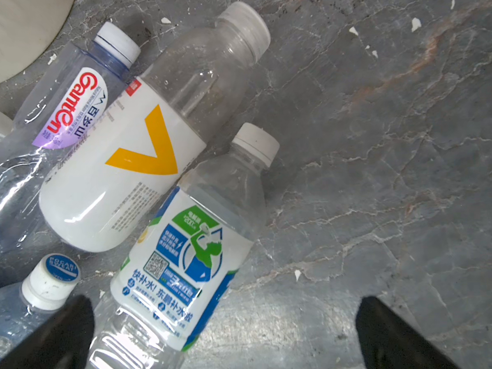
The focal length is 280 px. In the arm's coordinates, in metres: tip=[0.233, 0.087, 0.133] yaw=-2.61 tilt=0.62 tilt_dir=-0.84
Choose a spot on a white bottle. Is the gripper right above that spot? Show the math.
White bottle: at (168, 286)
Going straight down, the gripper lands at: (239, 260)
Gap right in the image ≈ -0.040 m
Gap up in the image ≈ -0.013 m
Image right, in the arm's axes = (cos(yaw), sin(yaw)) = (cos(-2.61), sin(-2.61)) = (-0.862, -0.507)
Image up, in the arm's axes = (-sin(yaw), cos(yaw)) = (0.507, -0.862)
Move = gap right * image right + gap up * image up = -0.040 * (-0.862, -0.507) + (-0.013) * (0.507, -0.862) = (0.028, 0.031) m
Target = tip + move = (0.233, 0.087) + (0.028, 0.031) = (0.261, 0.118) m
Length of the move = sqrt(0.028^2 + 0.031^2) = 0.042 m
Lined up (within 0.02 m)? 0.042 >= 0.02, so no
